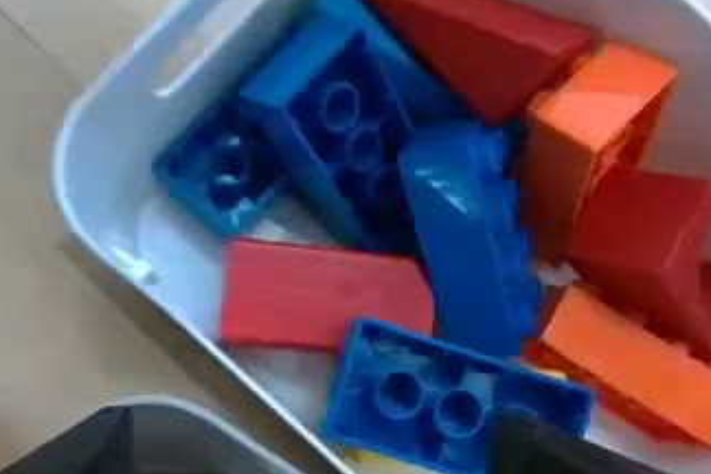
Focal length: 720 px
Query: Left of the end effector or right of it, where's the blue block at pixel [418, 398]?
Result: right
Query: how far in front of the tool tip is the blue block at pixel [418, 398], along the approach
Give it in centimeters. No need to be exact. Just the number.
Result: 7
Query: Under 20 cm from my fingertips to the orange block at pixel [674, 398]? True or false?
Result: True
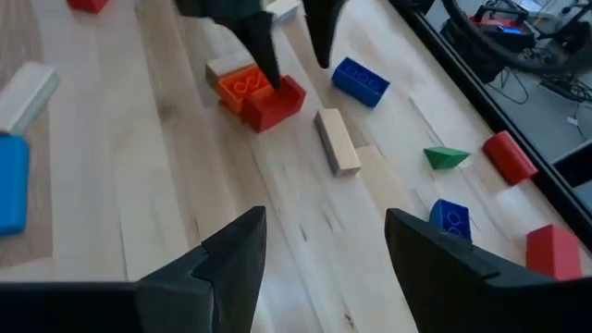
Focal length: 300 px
Query: Left of the end effector or right of it, where's the orange block at pixel [245, 81]?
Result: left
Query: how far in front of the tool tip is the orange block at pixel [245, 81], along the approach
Give it in centimeters. No need to be exact. Just the number.
Result: 23
Query: Under 19 cm from my fingertips to the oblong red block at pixel [512, 163]? True or false?
Result: False
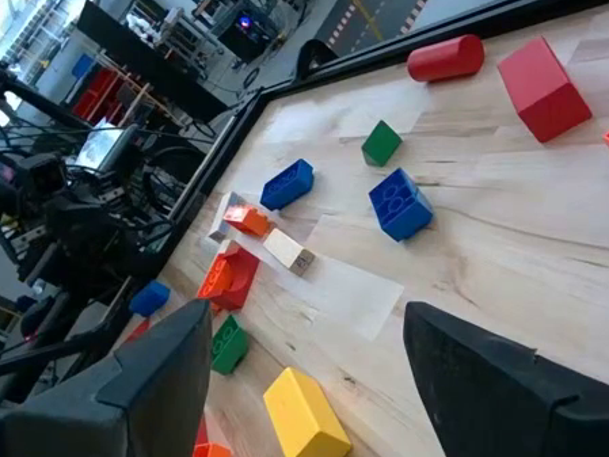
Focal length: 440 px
Query: Left of the end effector or right of it, where's the green block at pixel [381, 144]?
Result: right
Query: how far in front of the tool tip is the green block at pixel [381, 144], along the approach
Give it in centimeters. No need to be exact. Just the number.
Result: 30
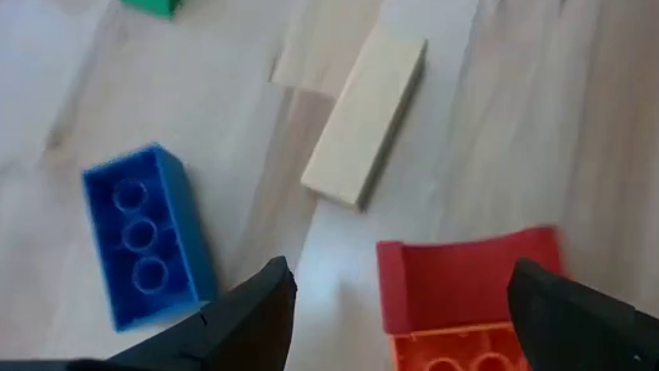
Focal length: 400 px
Query: Left of the end effector or right of it, where's the blue oblong block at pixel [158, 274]?
Result: left
Query: how far in front of the tool tip is the blue oblong block, along the approach
Give it in centimeters. No need to be exact. Just the number.
Result: 3
